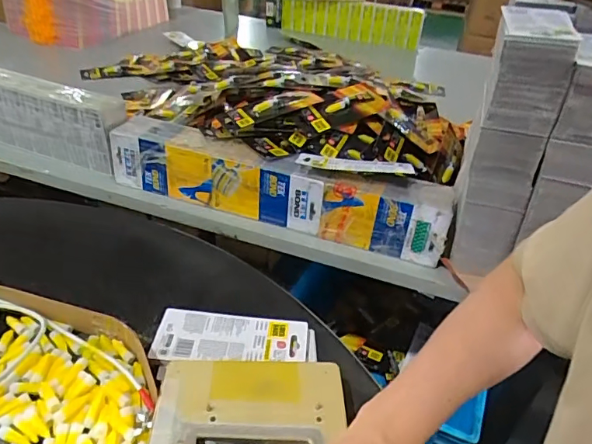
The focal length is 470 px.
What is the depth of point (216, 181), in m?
0.69
